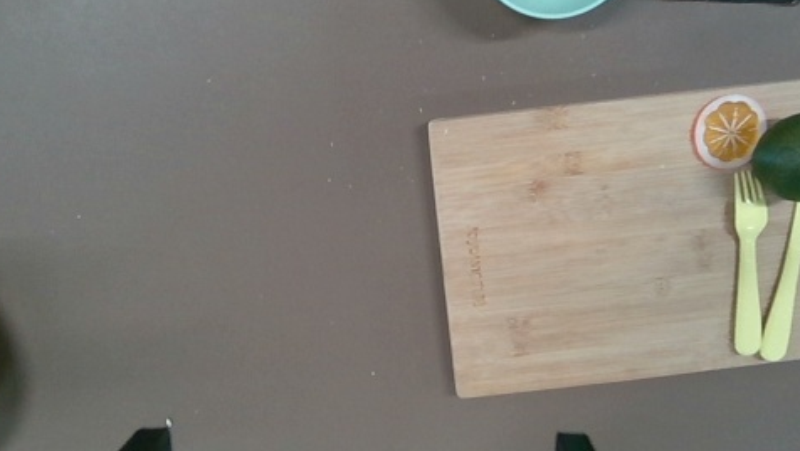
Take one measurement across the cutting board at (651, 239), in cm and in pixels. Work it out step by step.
True size ≈ 23.7 cm
Endpoints: (637, 98), (666, 375)
Size in pixels = sqrt((666 - 637)^2 + (375 - 98)^2) = 279 px
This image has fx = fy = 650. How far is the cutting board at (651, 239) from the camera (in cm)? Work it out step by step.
Distance from the camera = focal length * true size / size in pixels = 650 * 23.7 / 279 = 55.2 cm
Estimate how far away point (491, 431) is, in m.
0.579
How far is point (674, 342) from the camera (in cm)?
54.8
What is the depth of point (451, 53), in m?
0.503
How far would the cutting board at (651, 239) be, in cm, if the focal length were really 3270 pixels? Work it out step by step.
Distance from the camera = focal length * true size / size in pixels = 3270 * 23.7 / 279 = 277.8 cm
